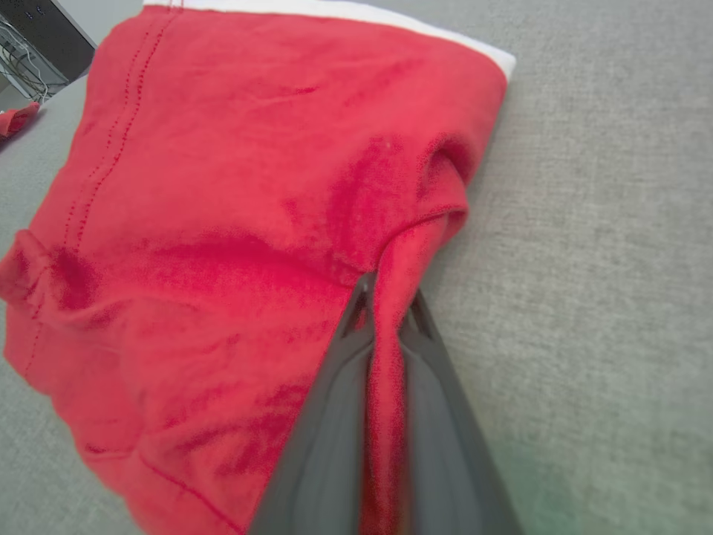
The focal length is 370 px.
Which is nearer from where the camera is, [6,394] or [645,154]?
[645,154]

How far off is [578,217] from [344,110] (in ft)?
0.25

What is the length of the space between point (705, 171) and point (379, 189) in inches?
3.70

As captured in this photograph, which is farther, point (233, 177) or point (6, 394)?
point (6, 394)

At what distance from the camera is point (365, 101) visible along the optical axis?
4.33 inches

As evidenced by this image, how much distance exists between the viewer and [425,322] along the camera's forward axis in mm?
83

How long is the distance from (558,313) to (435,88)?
0.07m

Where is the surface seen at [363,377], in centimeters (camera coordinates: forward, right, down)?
(7.5, 0.1, 2.2)

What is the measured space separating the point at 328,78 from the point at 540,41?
11.1 centimetres

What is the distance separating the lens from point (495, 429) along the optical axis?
0.08 metres

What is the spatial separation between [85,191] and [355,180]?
10.6cm

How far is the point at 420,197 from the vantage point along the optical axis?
0.09 metres

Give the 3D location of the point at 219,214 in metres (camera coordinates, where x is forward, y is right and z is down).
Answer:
(0.112, -0.041, -0.016)

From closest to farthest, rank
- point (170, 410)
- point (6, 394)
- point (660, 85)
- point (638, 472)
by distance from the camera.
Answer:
point (638, 472), point (170, 410), point (660, 85), point (6, 394)

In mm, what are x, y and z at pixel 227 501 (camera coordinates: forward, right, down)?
(84, -29, 53)

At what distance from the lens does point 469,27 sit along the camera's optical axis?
0.616 feet

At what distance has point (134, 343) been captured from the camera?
0.11 meters

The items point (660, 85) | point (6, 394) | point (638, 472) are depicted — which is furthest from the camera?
point (6, 394)

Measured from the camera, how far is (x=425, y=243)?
0.297 feet

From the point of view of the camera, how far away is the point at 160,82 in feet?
0.46

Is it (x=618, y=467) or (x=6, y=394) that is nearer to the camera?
(x=618, y=467)

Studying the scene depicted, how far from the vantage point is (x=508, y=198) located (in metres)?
0.11

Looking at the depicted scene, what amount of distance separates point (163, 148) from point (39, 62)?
2163 mm
